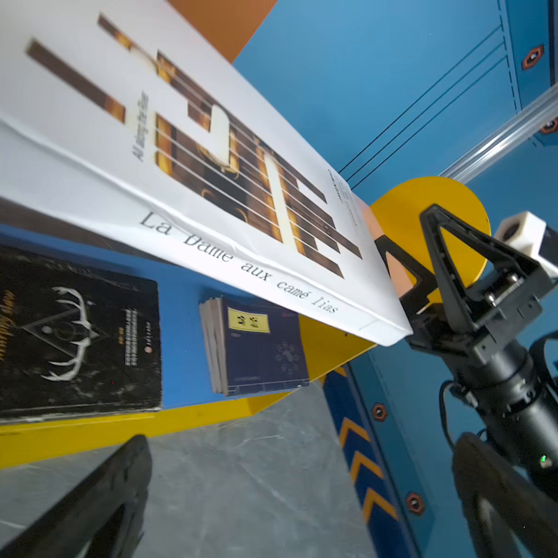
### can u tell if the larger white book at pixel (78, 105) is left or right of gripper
Left

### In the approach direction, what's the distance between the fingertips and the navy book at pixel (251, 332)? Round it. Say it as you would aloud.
Thirty-five centimetres

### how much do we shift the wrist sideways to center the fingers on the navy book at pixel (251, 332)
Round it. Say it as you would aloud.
Left by eight centimetres

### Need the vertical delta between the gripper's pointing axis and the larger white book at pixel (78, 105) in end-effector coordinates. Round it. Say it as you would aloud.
Up by nine centimetres

